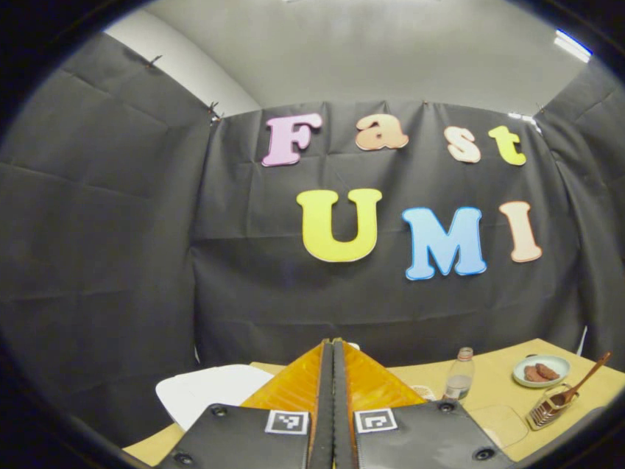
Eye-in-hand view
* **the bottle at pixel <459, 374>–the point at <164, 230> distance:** 1.20 m
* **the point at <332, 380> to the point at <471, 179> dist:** 1.09 m
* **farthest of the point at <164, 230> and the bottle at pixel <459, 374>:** The point at <164, 230>
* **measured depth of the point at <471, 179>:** 0.85 m
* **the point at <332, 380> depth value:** 0.08 m
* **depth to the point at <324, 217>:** 0.96 m
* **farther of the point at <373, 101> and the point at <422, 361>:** The point at <373, 101>
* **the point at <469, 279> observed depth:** 0.77 m
